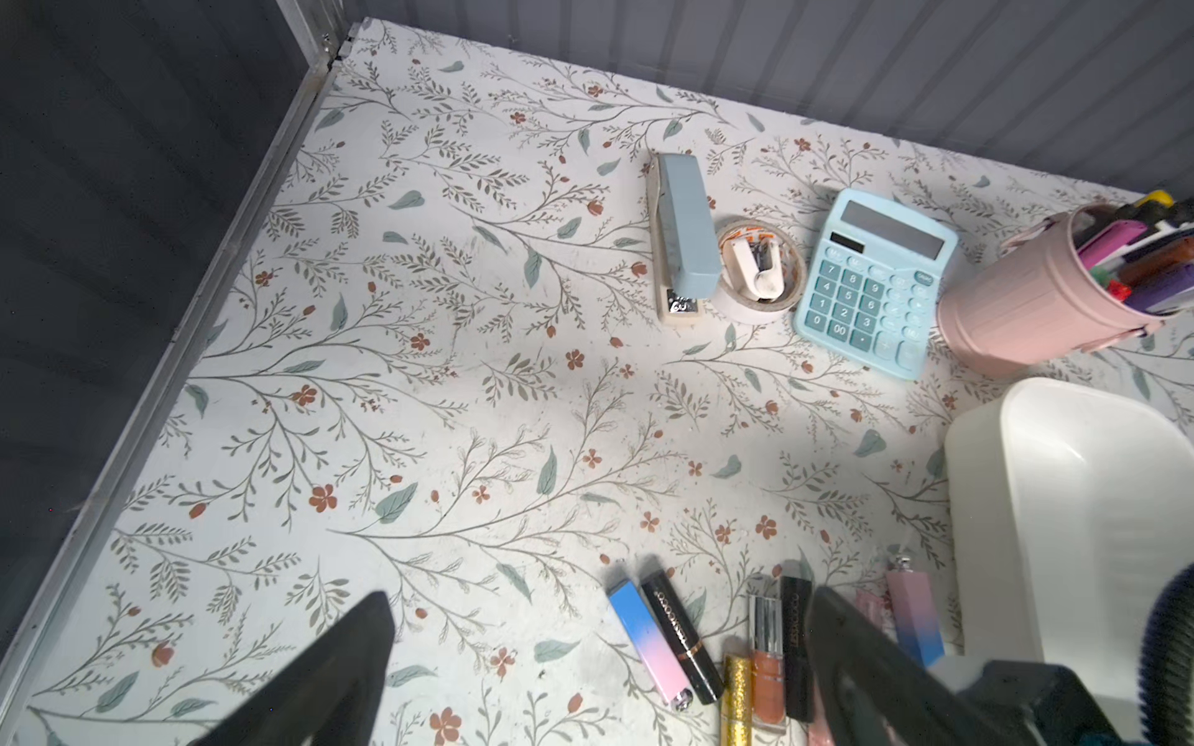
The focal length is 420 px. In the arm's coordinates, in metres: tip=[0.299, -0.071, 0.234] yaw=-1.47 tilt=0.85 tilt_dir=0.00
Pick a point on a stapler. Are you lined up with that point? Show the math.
Stapler: pixel (686, 252)
Going straight down, the gripper lands at: (558, 568)
Gap right in the image ≈ 0.088 m
Gap up in the image ≈ 0.213 m
Image right, in the arm's axes = (cos(yaw), sin(yaw)) = (cos(-1.47), sin(-1.47)) = (0.101, -0.995)
Image up, in the arm's axes = (-sin(yaw), cos(yaw)) = (0.995, 0.101)
Move = gap right · image right + gap up · image up = 0.088 · (0.101, -0.995) + 0.213 · (0.995, 0.101) = (0.221, -0.066) m
Goal = tip + move = (0.299, -0.071) + (0.221, -0.066) = (0.520, -0.137) m
Distance to move = √(0.221² + (-0.066)²) = 0.231 m
Lined up (within 0.02 m)? 0.231 ≥ 0.02, so no
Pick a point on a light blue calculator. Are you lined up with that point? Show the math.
Light blue calculator: pixel (868, 304)
Going straight down, the gripper lands at: (558, 568)
Gap right in the image ≈ 0.272 m
Gap up in the image ≈ 0.207 m
Image right, in the arm's axes = (cos(yaw), sin(yaw)) = (cos(-1.47), sin(-1.47)) = (0.101, -0.995)
Image up, in the arm's axes = (-sin(yaw), cos(yaw)) = (0.995, 0.101)
Move = gap right · image right + gap up · image up = 0.272 · (0.101, -0.995) + 0.207 · (0.995, 0.101) = (0.233, -0.250) m
Goal = tip + move = (0.299, -0.071) + (0.233, -0.250) = (0.532, -0.321) m
Distance to move = √(0.233² + (-0.250)²) = 0.342 m
Lined up (within 0.02 m)? 0.342 ≥ 0.02, so no
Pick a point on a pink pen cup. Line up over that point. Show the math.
Pink pen cup: pixel (1034, 309)
Going straight down, the gripper lands at: (558, 568)
Gap right in the image ≈ 0.365 m
Gap up in the image ≈ 0.178 m
Image right, in the arm's axes = (cos(yaw), sin(yaw)) = (cos(-1.47), sin(-1.47)) = (0.101, -0.995)
Image up, in the arm's axes = (-sin(yaw), cos(yaw)) = (0.995, 0.101)
Move = gap right · image right + gap up · image up = 0.365 · (0.101, -0.995) + 0.178 · (0.995, 0.101) = (0.214, -0.345) m
Goal = tip + move = (0.299, -0.071) + (0.214, -0.345) = (0.513, -0.416) m
Distance to move = √(0.214² + (-0.345)²) = 0.406 m
Lined up before moving (within 0.02 m)? 0.406 ≥ 0.02, so no
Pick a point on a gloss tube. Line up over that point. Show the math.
Gloss tube: pixel (636, 617)
Going straight down, the gripper lands at: (558, 568)
Gap right in the image ≈ 0.052 m
Gap up in the image ≈ -0.026 m
Image right, in the arm's axes = (cos(yaw), sin(yaw)) = (cos(-1.47), sin(-1.47)) = (0.101, -0.995)
Image up, in the arm's axes = (-sin(yaw), cos(yaw)) = (0.995, 0.101)
Move = gap right · image right + gap up · image up = 0.052 · (0.101, -0.995) + (-0.026) · (0.995, 0.101) = (-0.021, -0.054) m
Goal = tip + move = (0.299, -0.071) + (-0.021, -0.054) = (0.278, -0.125) m
Distance to move = √((-0.021)² + (-0.054)²) = 0.058 m
Lined up before moving (within 0.02 m)? 0.058 ≥ 0.02, so no
